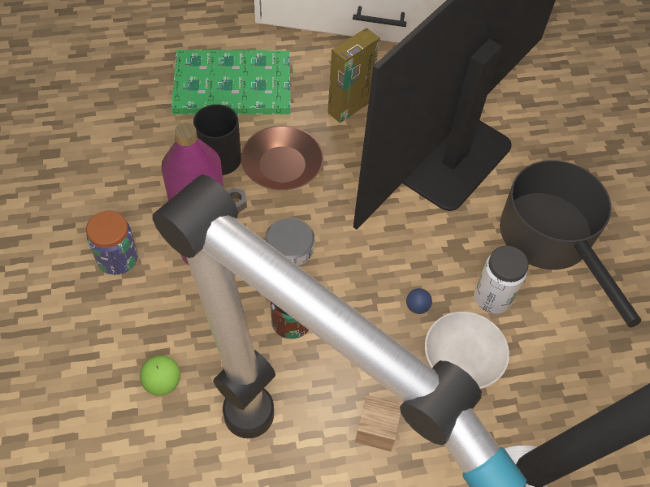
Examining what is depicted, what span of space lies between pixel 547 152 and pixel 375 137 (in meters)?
0.53

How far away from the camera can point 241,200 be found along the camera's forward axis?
4.559 ft

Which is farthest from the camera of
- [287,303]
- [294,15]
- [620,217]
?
[294,15]

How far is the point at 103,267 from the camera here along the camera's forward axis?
4.268ft

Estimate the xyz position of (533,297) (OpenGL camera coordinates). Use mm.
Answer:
(354, -92, -1331)

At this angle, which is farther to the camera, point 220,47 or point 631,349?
point 220,47

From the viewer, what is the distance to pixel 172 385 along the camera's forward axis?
118.3cm

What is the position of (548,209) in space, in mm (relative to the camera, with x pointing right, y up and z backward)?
(408, 63, -1426)

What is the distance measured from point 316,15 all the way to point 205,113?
365mm

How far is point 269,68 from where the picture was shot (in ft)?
5.14

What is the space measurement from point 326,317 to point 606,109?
1.03 metres

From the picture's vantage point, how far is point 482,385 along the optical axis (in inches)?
47.69

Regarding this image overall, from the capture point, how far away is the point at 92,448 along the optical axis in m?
1.16

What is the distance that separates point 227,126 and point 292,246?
277mm

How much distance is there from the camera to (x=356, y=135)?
1506 millimetres

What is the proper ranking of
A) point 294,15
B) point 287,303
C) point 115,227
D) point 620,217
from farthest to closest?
1. point 294,15
2. point 620,217
3. point 115,227
4. point 287,303

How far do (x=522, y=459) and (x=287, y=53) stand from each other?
0.94m

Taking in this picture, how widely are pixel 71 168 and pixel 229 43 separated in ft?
1.41

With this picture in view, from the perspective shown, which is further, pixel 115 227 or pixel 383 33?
pixel 383 33

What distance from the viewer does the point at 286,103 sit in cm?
152.0

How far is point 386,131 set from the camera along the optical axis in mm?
1125

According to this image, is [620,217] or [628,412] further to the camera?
[620,217]

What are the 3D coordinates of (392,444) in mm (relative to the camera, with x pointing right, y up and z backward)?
(100, -295, -1150)
